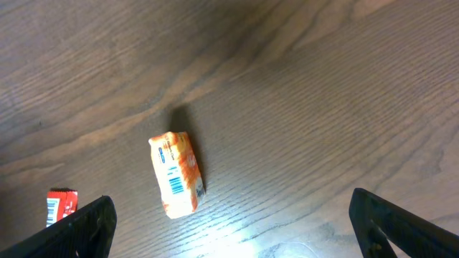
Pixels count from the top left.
The red packet near (61, 199) lands on which side, right or left, if the image is flipped top-to-bottom? Answer: Left.
Reading this photo left to right like a line of text, which comes first, the red packet near (61, 199) or the orange-and-white packet near (177, 173)? Answer: The red packet.
